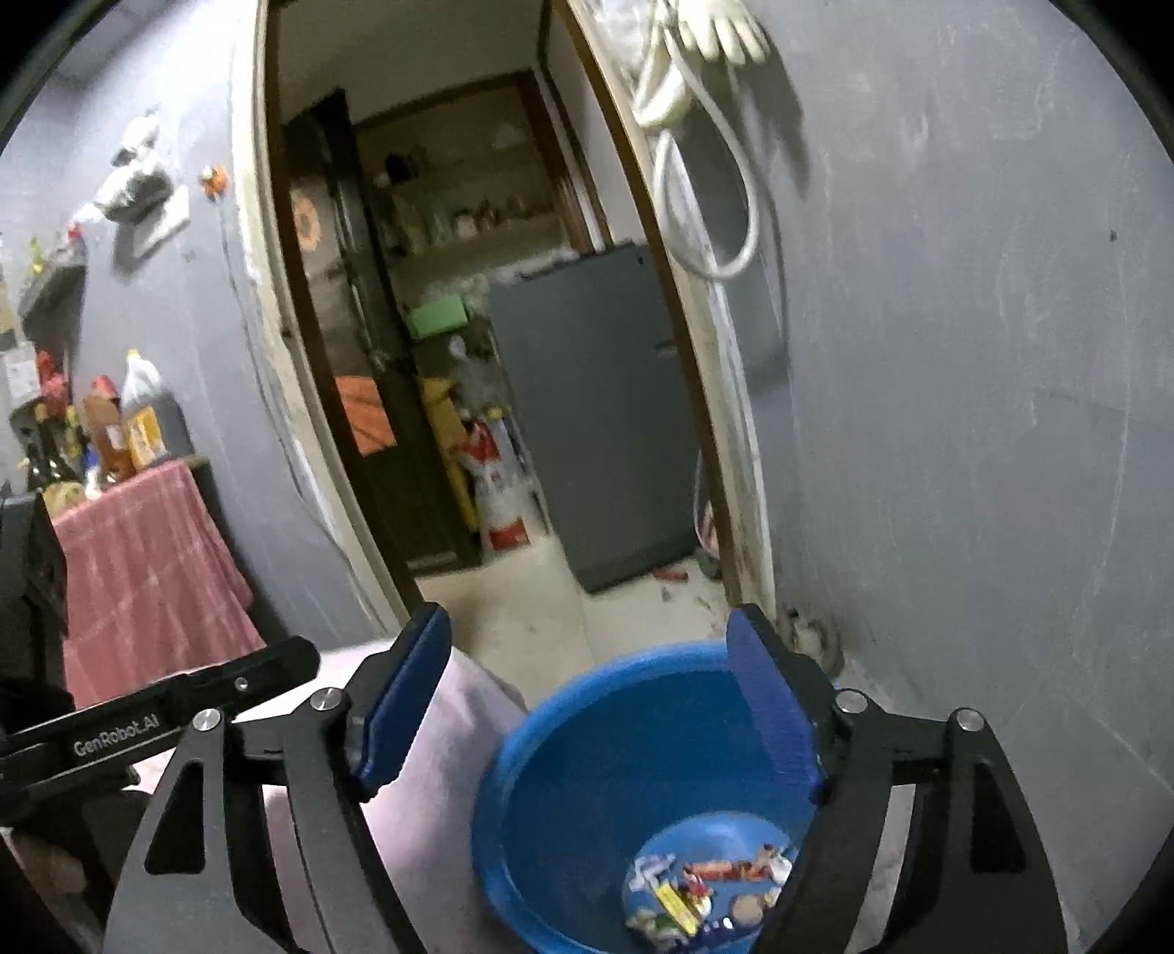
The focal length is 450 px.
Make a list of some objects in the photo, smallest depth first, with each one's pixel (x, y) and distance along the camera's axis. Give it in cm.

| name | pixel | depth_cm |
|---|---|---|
| blue plastic tub | [637, 747] | 37.4 |
| gray refrigerator | [588, 355] | 104.8 |
| dark wooden door | [365, 337] | 137.1 |
| orange cloth | [365, 412] | 142.2 |
| green box | [447, 314] | 165.6 |
| red white plastic bag | [505, 510] | 165.8 |

